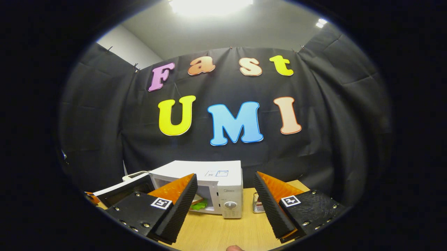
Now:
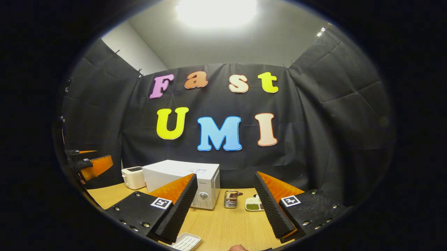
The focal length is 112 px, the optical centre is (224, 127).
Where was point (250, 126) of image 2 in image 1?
[270, 111]
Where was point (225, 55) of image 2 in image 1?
[225, 44]
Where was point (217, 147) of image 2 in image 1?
[234, 140]
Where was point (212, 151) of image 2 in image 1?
[228, 145]
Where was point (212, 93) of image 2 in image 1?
[221, 78]
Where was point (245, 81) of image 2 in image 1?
[257, 63]
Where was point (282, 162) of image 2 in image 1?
[307, 151]
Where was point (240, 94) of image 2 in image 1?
[254, 77]
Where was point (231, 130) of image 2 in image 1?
[249, 117]
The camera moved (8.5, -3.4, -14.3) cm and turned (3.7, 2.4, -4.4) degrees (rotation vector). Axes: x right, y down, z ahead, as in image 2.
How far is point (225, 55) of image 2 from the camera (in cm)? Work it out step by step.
Match in image 1: (225, 44)
Lens distortion: too large to triangulate
Estimated depth: about 186.9 cm
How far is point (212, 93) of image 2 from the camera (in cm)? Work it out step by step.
Match in image 1: (221, 78)
Lens distortion: too large to triangulate
Estimated depth: about 93.4 cm
